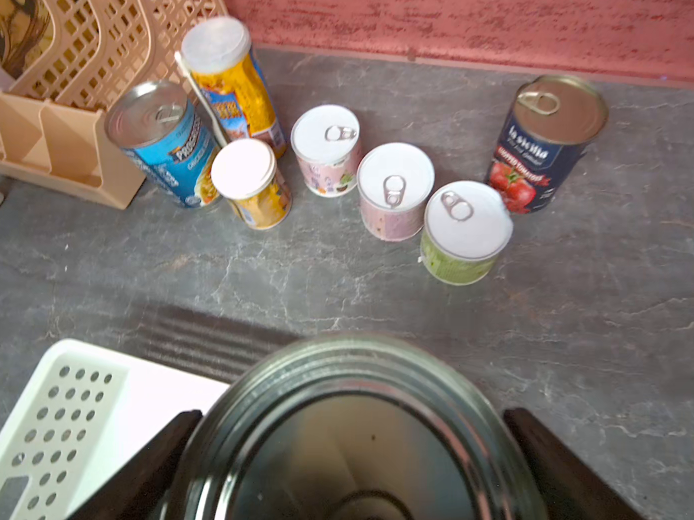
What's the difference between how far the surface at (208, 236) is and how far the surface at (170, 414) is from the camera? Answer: approximately 2.9 inches
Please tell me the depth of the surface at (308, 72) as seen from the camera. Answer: approximately 19.2 inches
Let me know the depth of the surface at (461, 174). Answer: approximately 15.3 inches
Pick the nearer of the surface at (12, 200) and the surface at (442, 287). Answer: the surface at (442, 287)
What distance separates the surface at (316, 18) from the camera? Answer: approximately 19.5 inches
